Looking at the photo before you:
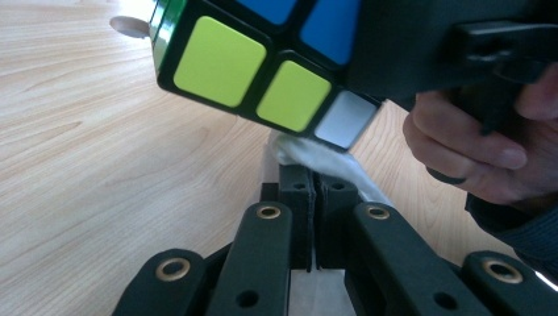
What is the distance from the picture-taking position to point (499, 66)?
6.3cm

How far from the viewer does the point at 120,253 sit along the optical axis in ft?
0.525

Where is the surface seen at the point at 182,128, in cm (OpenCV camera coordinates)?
(-8.4, -2.6, 24.7)

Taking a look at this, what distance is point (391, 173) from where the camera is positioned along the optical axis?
1.064 feet

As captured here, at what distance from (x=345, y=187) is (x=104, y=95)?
0.756 ft

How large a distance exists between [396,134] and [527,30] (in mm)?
360

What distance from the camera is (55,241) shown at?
0.499ft

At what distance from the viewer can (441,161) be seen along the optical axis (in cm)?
14.8

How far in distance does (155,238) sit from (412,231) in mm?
150

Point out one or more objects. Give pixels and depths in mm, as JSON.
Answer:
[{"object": "white wipe", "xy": [323, 161], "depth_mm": 107}]

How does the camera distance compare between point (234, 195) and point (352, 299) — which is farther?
point (234, 195)

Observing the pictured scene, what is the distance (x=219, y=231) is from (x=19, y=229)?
0.106m

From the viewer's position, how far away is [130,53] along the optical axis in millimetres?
292

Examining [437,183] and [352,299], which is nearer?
[352,299]

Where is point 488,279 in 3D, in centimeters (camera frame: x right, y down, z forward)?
(4.6, 2.6, 6.2)

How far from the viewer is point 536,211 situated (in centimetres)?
17.9

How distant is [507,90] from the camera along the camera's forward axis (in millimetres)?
93

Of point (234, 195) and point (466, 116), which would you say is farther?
point (234, 195)
